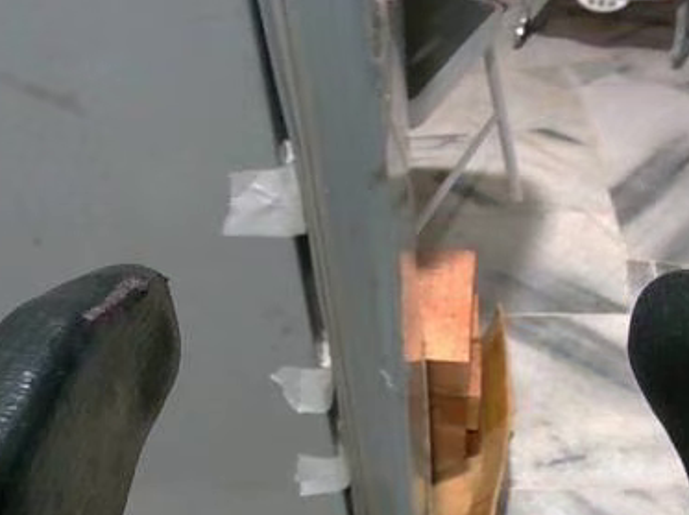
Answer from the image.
Q1. Tell me if the spot at <237, 239> is beyond 16 cm from the camera. Yes or no?
A1. Yes.

Q2. what is distance of the spot at <146, 359> to the camera
Answer in cm.
A2. ~9.3 cm.

Q3. Distance of the spot at <575, 427> from the lens in cm?
A3. ~102.4 cm.

Q4. What's the distance from my viewpoint to the spot at <96, 196> in cm?
A4. ~34.0 cm.

Q5. Let me know the depth of the spot at <244, 270>. Answer in cm.
A5. ~35.9 cm.

